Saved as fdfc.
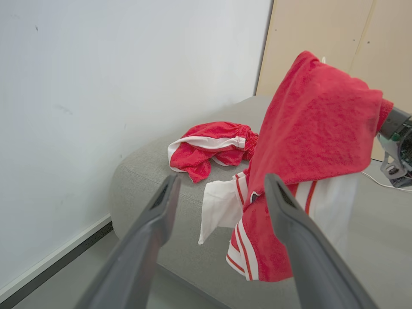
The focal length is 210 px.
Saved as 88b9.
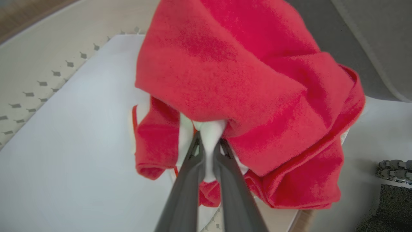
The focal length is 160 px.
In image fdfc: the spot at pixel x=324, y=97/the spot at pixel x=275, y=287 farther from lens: the spot at pixel x=275, y=287
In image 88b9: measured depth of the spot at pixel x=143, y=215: 171 mm
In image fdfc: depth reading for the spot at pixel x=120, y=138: 665 mm
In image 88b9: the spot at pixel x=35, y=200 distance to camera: 137 mm
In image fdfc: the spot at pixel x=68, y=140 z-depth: 522 mm
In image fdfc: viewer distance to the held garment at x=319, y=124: 169 mm
